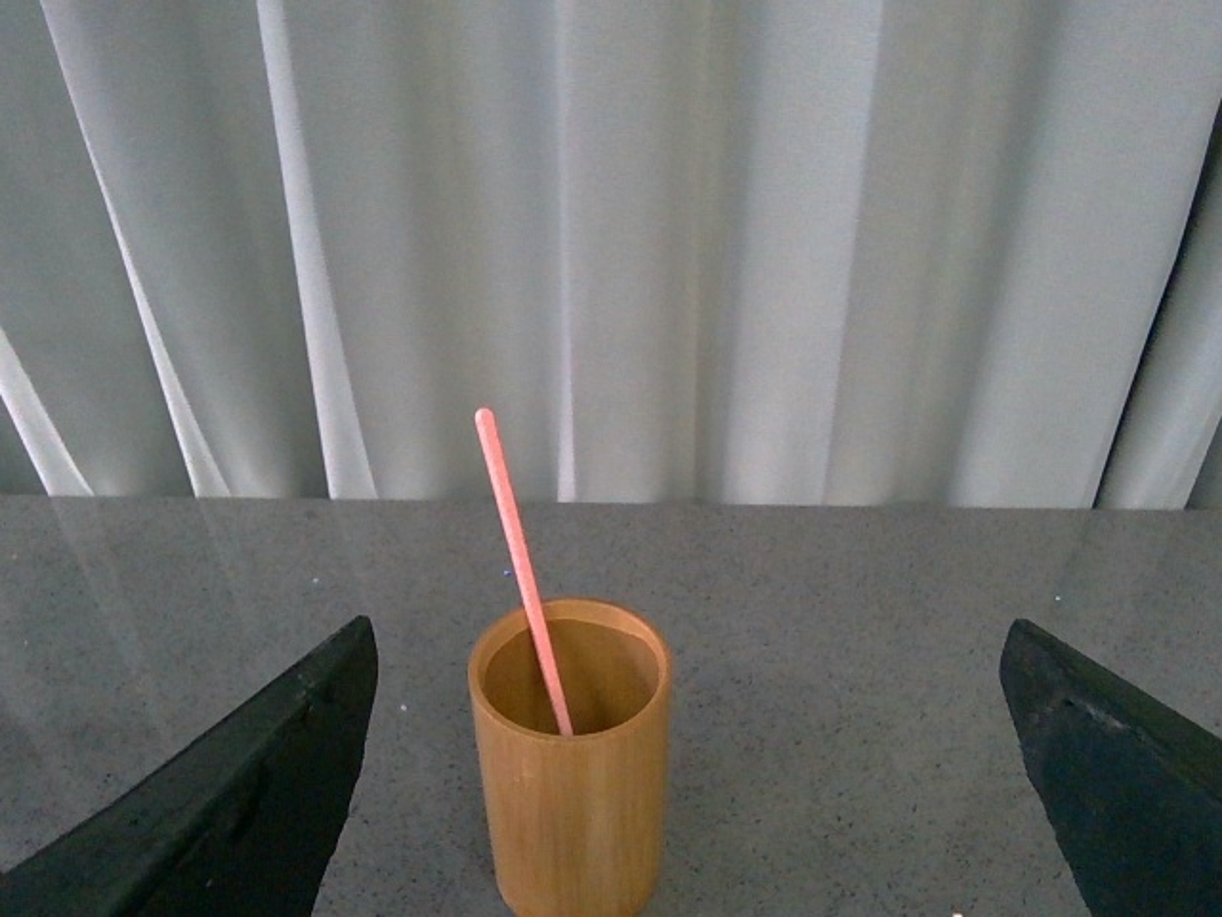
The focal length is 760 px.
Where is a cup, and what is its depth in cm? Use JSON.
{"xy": [575, 801], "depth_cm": 29.0}
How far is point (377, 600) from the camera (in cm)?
54.6
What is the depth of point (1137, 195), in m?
0.516
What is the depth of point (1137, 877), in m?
0.077
